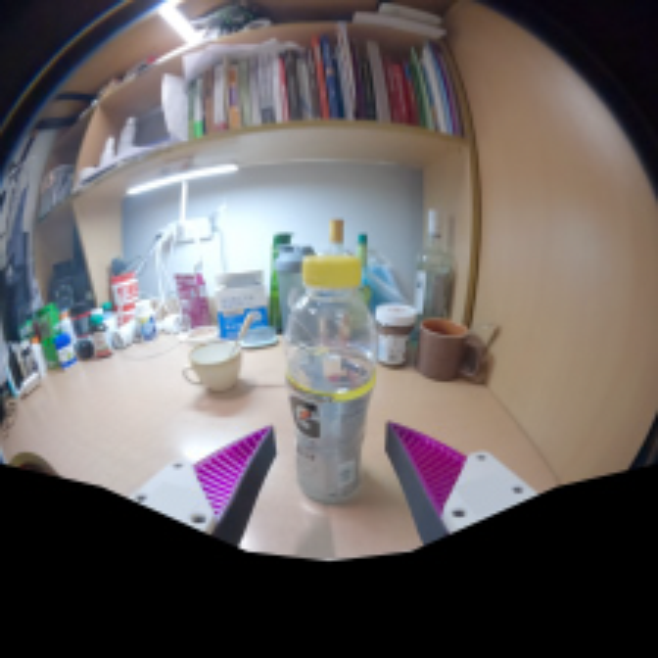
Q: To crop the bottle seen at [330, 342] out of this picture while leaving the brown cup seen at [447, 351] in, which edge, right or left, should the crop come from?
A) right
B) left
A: B
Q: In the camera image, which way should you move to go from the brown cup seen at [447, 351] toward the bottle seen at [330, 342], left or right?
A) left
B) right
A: A
